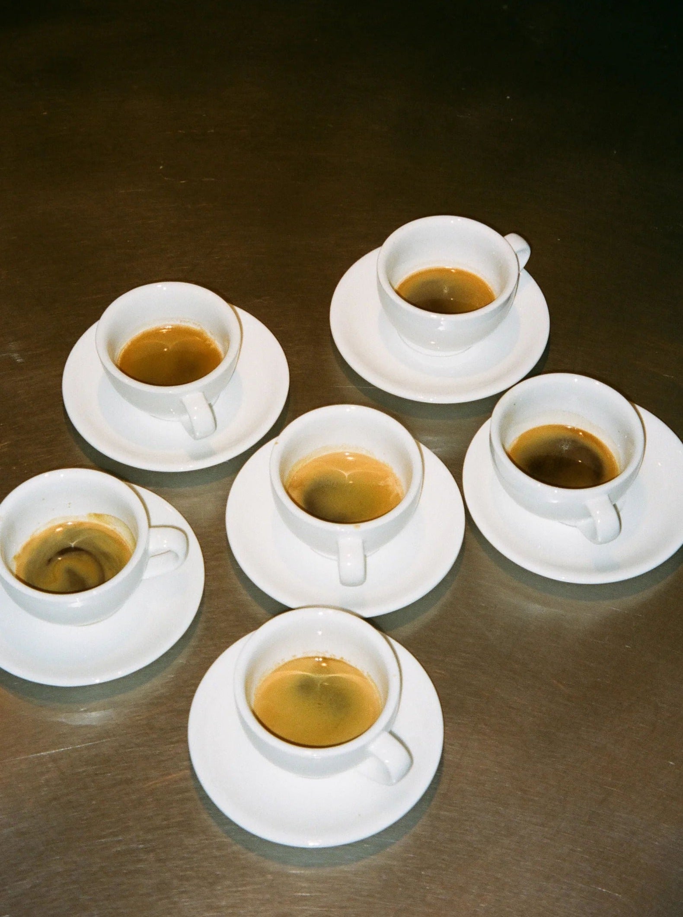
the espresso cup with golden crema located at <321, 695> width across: 7.4 cm
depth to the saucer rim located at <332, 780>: 69.5 cm
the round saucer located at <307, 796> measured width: 10.5 cm
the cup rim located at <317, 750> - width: 7.1 cm
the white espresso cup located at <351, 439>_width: 7.2 cm
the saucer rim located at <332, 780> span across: 11.0 cm
